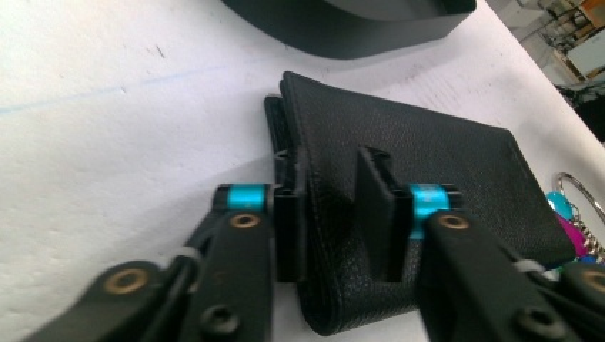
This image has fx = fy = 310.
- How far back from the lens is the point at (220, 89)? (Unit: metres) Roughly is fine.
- 0.13 metres
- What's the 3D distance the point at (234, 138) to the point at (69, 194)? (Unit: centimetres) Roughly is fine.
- 6 centimetres
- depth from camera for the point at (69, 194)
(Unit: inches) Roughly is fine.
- 3 inches
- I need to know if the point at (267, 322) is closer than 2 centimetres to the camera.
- No
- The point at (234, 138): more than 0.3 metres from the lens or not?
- No
